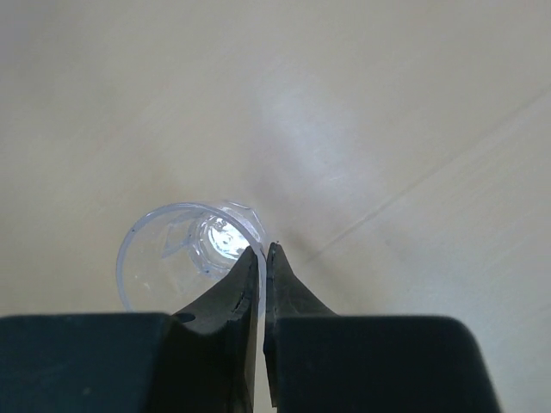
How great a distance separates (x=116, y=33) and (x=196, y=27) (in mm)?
86

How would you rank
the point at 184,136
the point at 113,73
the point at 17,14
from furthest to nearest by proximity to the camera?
1. the point at 17,14
2. the point at 113,73
3. the point at 184,136

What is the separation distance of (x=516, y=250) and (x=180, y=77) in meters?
0.294

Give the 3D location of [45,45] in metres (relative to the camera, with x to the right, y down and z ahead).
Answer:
(-0.238, -0.169, 0.346)

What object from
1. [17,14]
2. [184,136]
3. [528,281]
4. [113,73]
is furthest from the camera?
[17,14]

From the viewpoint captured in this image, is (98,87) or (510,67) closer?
(510,67)

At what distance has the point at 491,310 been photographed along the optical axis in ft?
0.744

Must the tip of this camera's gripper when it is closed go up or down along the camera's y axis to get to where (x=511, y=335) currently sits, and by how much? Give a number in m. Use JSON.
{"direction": "down", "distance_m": 0.064}

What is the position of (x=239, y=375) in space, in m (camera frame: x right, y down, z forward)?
(-0.007, 0.030, 0.062)

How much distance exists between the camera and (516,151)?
0.742ft

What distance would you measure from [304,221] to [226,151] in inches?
3.45

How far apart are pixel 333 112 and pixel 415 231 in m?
0.107

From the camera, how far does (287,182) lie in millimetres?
269

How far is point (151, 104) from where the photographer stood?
0.307 m

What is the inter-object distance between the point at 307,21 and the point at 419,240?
0.626 ft

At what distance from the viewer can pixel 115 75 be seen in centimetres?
31.9

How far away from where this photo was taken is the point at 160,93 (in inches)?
11.99

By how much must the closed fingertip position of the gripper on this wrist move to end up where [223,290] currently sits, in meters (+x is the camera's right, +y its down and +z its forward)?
(-0.010, 0.003, -0.056)

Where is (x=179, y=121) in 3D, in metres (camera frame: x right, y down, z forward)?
(-0.086, -0.077, 0.298)

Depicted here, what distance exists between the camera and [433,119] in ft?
0.791

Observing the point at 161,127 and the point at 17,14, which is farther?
the point at 17,14

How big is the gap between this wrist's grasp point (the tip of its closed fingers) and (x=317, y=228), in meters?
0.118

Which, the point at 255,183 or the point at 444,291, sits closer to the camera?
the point at 444,291

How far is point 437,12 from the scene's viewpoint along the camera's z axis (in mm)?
243

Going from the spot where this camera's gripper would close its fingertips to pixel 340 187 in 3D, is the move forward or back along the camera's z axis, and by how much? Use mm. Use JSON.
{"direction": "forward", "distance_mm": 108}

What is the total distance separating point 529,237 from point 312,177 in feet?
0.498

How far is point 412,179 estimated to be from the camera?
0.243 meters
